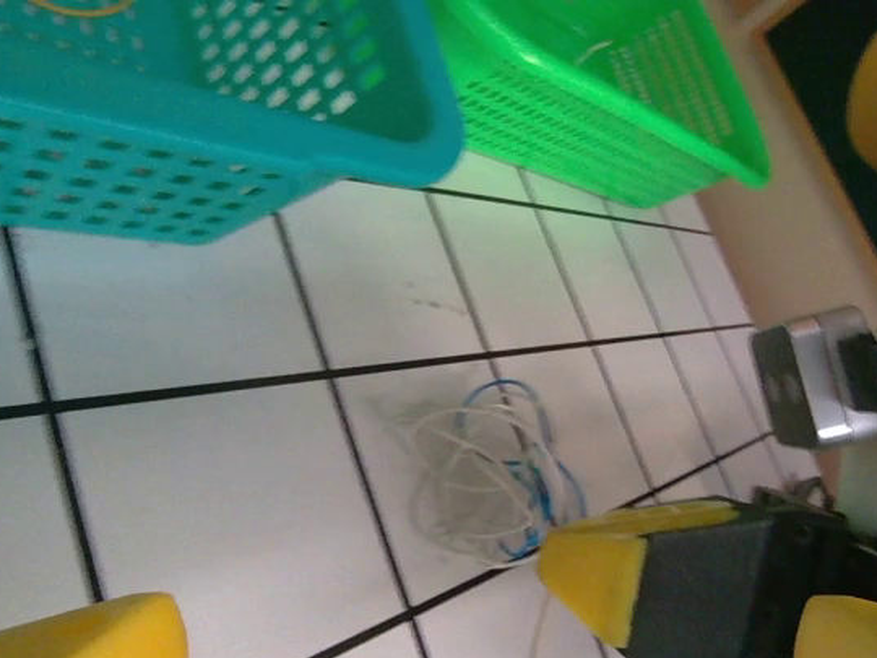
Which way must the camera pan, right or left, for the green basket at [614, 98] to arrive at the middle of the frame?
right

If the teal basket at [163, 121] were nudged toward the picture's centre line, which way would it travel, right or left?
right

